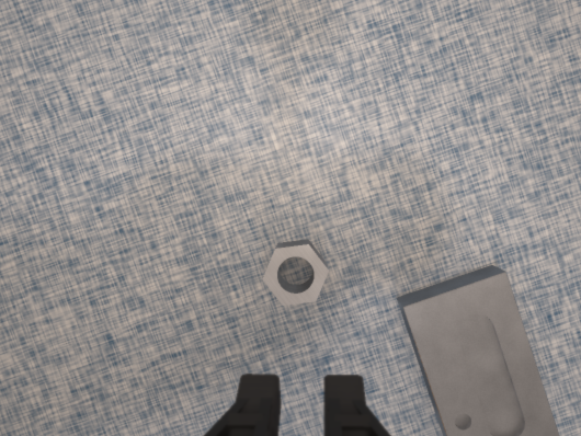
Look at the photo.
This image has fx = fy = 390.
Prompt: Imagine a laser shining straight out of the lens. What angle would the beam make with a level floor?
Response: 83 degrees.

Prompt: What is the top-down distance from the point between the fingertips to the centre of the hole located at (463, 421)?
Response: 6.1 inches.

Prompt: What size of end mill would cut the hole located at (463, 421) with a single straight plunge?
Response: 0.4 inches.

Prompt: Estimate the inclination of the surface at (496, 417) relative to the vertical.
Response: 90 degrees.

